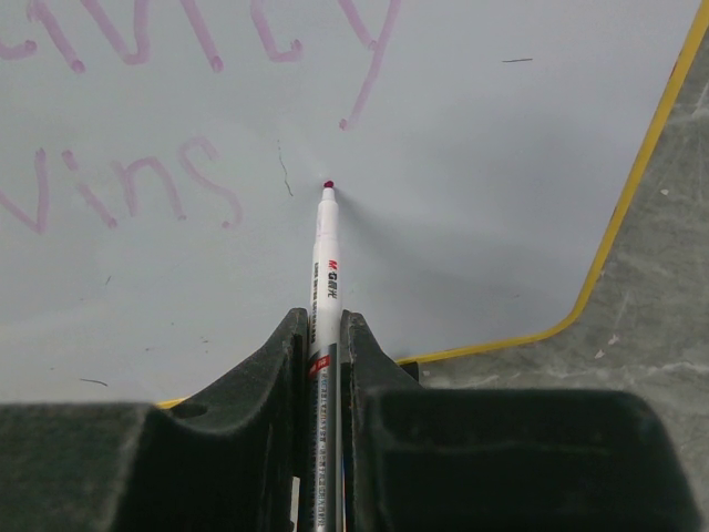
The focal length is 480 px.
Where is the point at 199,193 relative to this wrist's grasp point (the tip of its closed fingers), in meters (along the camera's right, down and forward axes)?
(-0.051, -0.045, 0.031)

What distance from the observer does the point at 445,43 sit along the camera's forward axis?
0.160m

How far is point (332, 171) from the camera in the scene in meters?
0.184

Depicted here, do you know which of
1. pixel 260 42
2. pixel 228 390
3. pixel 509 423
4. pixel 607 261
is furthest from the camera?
pixel 607 261

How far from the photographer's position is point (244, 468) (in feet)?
0.221

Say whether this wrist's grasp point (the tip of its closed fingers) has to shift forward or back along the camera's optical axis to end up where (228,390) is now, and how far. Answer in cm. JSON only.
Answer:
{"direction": "back", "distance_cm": 6.0}

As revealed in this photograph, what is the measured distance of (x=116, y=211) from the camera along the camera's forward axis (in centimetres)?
17.9

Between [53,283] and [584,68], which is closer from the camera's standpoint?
[584,68]

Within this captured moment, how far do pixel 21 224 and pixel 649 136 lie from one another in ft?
0.826

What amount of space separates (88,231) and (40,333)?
0.067 metres

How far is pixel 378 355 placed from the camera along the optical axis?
0.355ft

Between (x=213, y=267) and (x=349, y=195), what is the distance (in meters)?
0.067

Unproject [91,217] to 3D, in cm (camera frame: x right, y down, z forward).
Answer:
(-9.9, -1.8, 17.9)

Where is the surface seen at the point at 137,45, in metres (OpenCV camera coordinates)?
(-0.065, -0.066, 0.142)

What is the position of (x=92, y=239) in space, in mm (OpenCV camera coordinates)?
(-103, -10, 186)

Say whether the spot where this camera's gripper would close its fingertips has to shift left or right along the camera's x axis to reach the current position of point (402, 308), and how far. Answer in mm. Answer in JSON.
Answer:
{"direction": "right", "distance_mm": 32}

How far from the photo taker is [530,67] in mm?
171

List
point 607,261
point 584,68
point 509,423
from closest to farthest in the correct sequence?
point 509,423, point 584,68, point 607,261

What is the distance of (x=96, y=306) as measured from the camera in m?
0.209

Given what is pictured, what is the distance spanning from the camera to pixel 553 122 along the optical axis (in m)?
0.188

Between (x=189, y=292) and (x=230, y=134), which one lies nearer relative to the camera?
(x=230, y=134)

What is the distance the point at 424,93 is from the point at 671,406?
281mm

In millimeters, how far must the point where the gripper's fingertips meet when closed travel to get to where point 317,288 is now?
12

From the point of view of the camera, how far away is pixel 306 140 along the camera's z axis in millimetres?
173

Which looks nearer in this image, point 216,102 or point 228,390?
point 228,390

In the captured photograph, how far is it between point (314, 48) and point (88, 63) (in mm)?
69

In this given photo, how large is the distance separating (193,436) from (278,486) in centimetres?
5.6
